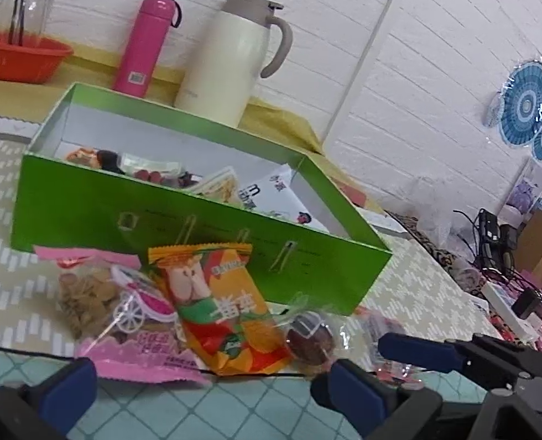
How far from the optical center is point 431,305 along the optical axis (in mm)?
457

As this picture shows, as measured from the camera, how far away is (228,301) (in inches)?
9.97

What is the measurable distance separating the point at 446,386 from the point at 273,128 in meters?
0.681

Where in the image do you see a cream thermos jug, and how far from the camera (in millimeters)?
(235,57), 698 millimeters

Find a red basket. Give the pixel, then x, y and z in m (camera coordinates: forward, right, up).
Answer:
[19, 54], at (0.496, -0.362, 0.260)

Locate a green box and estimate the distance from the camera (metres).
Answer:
(152, 223), 0.251 metres

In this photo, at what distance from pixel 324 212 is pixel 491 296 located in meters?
0.684

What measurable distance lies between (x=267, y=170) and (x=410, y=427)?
16.85 inches

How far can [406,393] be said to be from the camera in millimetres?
102

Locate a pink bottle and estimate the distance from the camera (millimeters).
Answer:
(146, 46), 666 millimeters

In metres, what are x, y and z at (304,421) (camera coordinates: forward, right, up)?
(0.223, 0.022, -0.118)

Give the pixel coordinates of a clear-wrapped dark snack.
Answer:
[309, 336]

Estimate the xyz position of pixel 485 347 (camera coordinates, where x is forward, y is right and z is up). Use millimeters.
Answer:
(228, 139, -76)

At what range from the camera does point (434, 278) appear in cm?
54.5

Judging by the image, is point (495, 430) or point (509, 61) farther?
point (509, 61)

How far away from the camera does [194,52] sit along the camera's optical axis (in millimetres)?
729

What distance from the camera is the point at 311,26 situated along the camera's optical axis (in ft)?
2.728

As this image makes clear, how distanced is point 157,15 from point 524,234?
1501 mm

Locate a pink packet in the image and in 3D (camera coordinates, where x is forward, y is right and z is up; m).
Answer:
(119, 317), at (0.170, -0.067, -0.043)

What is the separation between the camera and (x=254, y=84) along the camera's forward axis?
29.48 inches

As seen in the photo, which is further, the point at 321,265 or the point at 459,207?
the point at 459,207

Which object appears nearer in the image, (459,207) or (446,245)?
(446,245)

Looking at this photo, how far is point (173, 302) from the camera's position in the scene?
0.779ft
